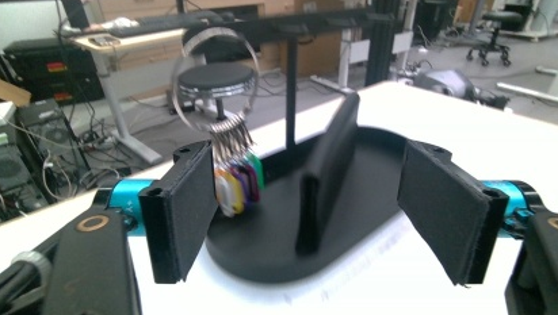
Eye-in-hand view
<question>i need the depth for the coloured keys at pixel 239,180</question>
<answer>312 millimeters</answer>
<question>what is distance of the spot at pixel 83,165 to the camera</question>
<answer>1444 millimeters</answer>
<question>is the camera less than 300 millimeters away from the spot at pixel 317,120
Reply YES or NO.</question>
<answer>NO</answer>
